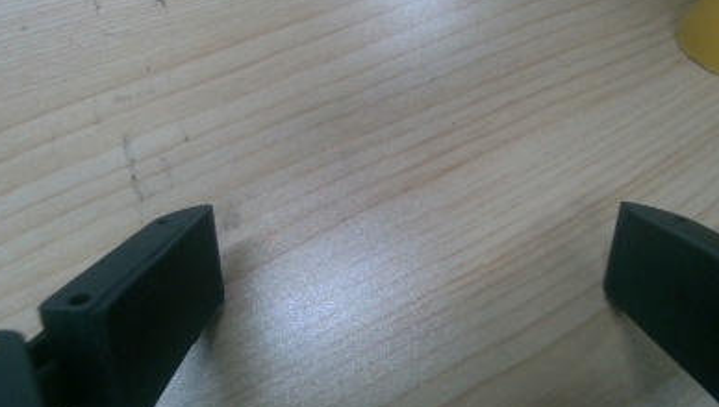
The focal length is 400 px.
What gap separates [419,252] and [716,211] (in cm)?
8.3

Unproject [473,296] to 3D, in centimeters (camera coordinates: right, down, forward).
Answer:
(2.9, 2.3, 10.0)

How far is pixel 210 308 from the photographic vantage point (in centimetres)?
8.7

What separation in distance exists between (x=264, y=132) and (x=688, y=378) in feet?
0.408

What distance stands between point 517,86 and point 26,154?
151mm

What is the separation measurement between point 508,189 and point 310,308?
63 mm

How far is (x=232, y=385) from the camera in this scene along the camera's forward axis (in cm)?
9.4

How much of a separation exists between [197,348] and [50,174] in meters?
0.070

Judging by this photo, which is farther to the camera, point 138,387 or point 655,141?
point 655,141

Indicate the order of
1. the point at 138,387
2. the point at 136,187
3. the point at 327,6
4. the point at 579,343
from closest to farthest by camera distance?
the point at 138,387 → the point at 579,343 → the point at 136,187 → the point at 327,6

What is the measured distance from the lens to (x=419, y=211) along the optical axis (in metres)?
0.110

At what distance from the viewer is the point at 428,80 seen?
5.03 inches

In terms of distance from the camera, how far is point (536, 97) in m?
0.124

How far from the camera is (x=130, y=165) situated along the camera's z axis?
0.118 meters

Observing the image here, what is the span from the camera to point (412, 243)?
0.348 ft

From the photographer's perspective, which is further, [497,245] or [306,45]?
[306,45]

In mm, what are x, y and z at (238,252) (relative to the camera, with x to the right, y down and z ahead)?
(-32, 13, 107)

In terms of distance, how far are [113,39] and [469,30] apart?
122 mm

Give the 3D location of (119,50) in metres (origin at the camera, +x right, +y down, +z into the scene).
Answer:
(-0.081, -0.052, 0.137)

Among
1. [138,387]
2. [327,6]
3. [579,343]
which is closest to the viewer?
[138,387]

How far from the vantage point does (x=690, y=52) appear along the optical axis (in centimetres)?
12.8

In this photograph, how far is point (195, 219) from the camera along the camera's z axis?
80 mm
